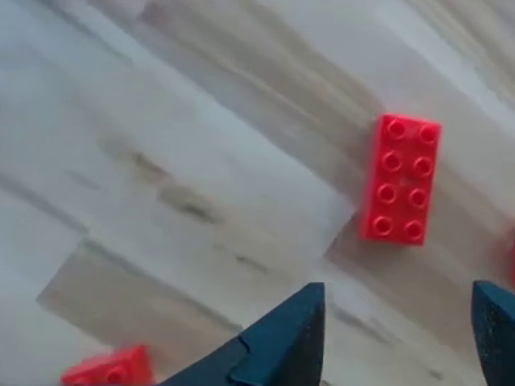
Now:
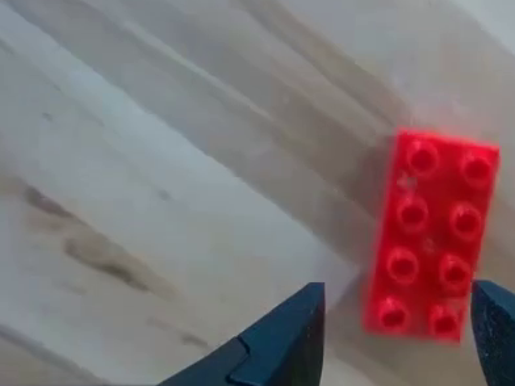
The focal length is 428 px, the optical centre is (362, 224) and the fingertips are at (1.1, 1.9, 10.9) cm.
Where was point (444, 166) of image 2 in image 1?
[410, 132]
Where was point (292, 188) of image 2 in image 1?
[314, 154]
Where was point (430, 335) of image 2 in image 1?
[405, 238]
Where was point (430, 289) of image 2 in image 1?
[403, 208]
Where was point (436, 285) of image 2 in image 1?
[407, 205]
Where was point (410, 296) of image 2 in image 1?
[392, 211]
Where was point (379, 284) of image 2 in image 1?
[372, 205]
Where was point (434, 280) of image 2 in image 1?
[405, 201]
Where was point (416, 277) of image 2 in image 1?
[394, 199]
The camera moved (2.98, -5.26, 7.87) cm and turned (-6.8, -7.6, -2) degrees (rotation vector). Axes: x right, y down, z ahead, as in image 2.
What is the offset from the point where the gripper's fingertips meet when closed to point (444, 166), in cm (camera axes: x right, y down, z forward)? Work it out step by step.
Same point in image 1: (410, 132)
Lens distortion: small
Corrected for the turn = (410, 132) rotated by (6.8, 7.6, 2) degrees = (476, 77)
Shift in y = 77 - 166 = -89 px
Pixels from centre = 77 - 224 = -147 px
Depth = (focal length * move down - pixels from centre * move ahead) / shift = (428 * (-5.26) - (-147) * 7.87) / (-89) = (-2251.28 - (-1156.89)) / (-89) = -1094.39 / (-89) = 12.3 cm
Right of the camera = (x - centre x) * depth / focal length = (444 - 362) * 12.3 / 428 = 2.4 cm
Down from the camera = (y - centre y) * depth / focal length = (166 - 224) * 12.3 / 428 = -1.7 cm
From the fingertips = (right, down, depth) - fingertips = (2.4, -1.7, 12.3) - (1.1, 1.9, 10.9) = (1.3, -3.6, 1.4) cm
Between the fingers? no
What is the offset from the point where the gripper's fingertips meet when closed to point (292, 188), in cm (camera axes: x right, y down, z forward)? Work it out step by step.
Same point in image 1: (314, 154)
Lens distortion: small
Corrected for the turn = (314, 154) rotated by (6.8, 7.6, 2) degrees = (374, 100)
Shift in y = 100 - 188 = -88 px
Pixels from centre = 100 - 224 = -124 px
Depth = (focal length * move down - pixels from centre * move ahead) / shift = (428 * (-5.26) - (-124) * 7.87) / (-88) = (-2251.28 - (-975.88)) / (-88) = -1275.4 / (-88) = 14.5 cm
Right of the camera = (x - centre x) * depth / focal length = (292 - 362) * 14.5 / 428 = -2.4 cm
Down from the camera = (y - centre y) * depth / focal length = (188 - 224) * 14.5 / 428 = -1.2 cm
From the fingertips = (right, down, depth) - fingertips = (-2.4, -1.2, 14.5) - (1.1, 1.9, 10.9) = (-3.5, -3.1, 3.6) cm
Between the fingers? no
